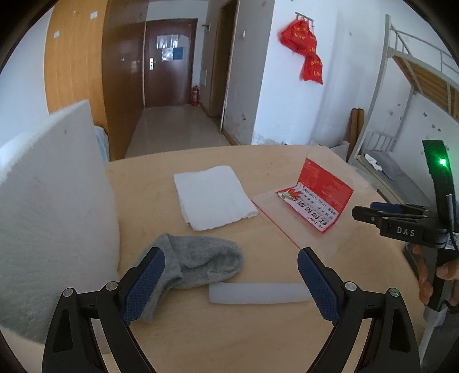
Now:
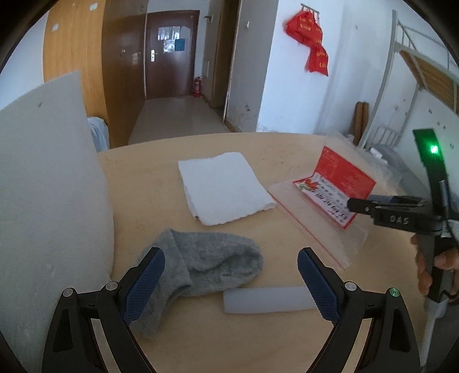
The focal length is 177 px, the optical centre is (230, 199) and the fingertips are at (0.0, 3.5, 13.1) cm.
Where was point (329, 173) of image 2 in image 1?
[311, 183]
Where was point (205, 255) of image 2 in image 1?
[194, 255]
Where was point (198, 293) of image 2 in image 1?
[188, 286]
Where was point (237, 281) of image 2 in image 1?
[221, 277]
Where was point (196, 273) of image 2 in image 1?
[186, 269]
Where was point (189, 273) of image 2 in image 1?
[181, 268]
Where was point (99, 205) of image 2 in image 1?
[106, 212]
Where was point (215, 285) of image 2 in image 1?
[202, 279]
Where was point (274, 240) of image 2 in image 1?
[255, 242]
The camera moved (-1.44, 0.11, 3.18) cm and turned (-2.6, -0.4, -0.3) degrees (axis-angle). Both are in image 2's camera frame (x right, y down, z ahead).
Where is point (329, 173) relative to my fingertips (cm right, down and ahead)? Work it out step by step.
In image 1: (311, 183)
Lens distortion: too large to triangulate
Estimated depth: about 23.9 cm
Right of the camera: about 15.1 cm
Down from the camera: about -4.0 cm
From the fingertips = (right, down, depth) - fingertips = (15.1, -4.0, 23.9) - (0.0, 3.5, 13.1) = (15.1, -7.5, 10.8) cm
Would the fingertips close on that exact spot? no
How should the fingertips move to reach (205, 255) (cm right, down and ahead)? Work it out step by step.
In image 1: (194, 255)
Lens distortion: small
Corrected for the turn = (194, 255) rotated by (2.6, 0.4, 0.3) degrees = (195, 246)
Disparity in x = 195 - 205 = -10 px
Pixels from centre = 195 - 230 = -35 px
Depth = (focal length * move right - pixels from centre * move ahead) / disparity = (177 * (-1.44) - (-35) * 3.18) / (-10) = (-254.88 - (-111.3)) / (-10) = -143.58 / (-10) = 14.4 cm
Right of the camera: about -2.1 cm
Down from the camera: about 4.7 cm
From the fingertips = (right, down, depth) - fingertips = (-2.1, 4.7, 14.4) - (0.0, 3.5, 13.1) = (-2.1, 1.2, 1.3) cm
Would the fingertips close on that exact spot? maybe
